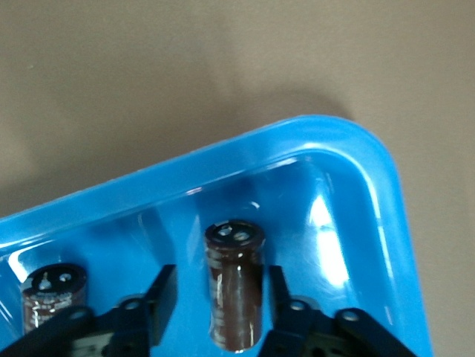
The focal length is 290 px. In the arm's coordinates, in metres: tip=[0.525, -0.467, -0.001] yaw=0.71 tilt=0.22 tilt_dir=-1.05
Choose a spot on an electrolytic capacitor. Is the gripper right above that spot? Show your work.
Electrolytic capacitor: at (234, 287)
Where the gripper would land: (221, 290)
Error right in the image ≈ 0.009 m
Error up in the image ≈ 0.021 m
Image right, in the arm's axes = (cos(yaw), sin(yaw)) = (cos(0.71), sin(0.71)) = (0.758, 0.652)
Image up, in the arm's axes = (-sin(yaw), cos(yaw)) = (-0.652, 0.758)
Move = error right * image right + error up * image up = 0.009 * (0.758, 0.652) + 0.021 * (-0.652, 0.758) = (-0.007, 0.022) m
New position = tip + move = (0.525, -0.467) + (-0.007, 0.022) = (0.518, -0.445) m
Distance to move = sqrt((-0.007)^2 + 0.022^2) = 0.023 m
Lined up (within 0.02 m)? 0.023 >= 0.02, so no
